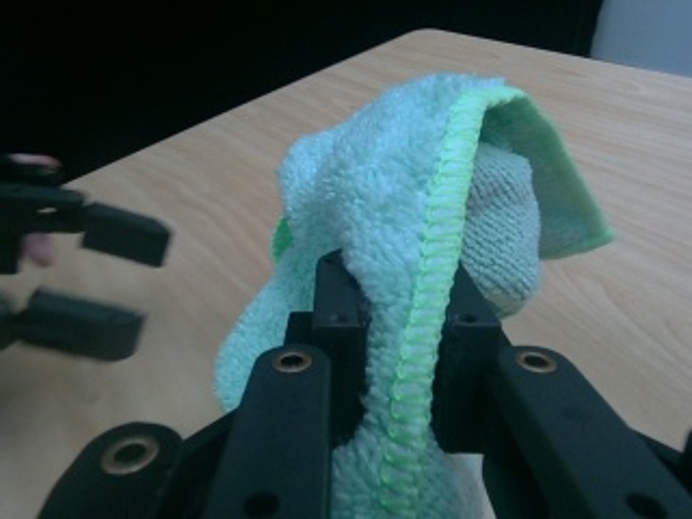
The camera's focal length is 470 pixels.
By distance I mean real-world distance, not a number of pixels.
### dist the spot at pixel 128,386 to the spot at pixel 407,195?
215 mm

### Would you say the spot at pixel 407,195 or the spot at pixel 128,386 is farther from the camera?
the spot at pixel 128,386

### What's the distance from my viewpoint to the spot at pixel 424,331?
76 mm

### Where along the depth axis is the spot at pixel 630,81, counting from the camera?
407 mm

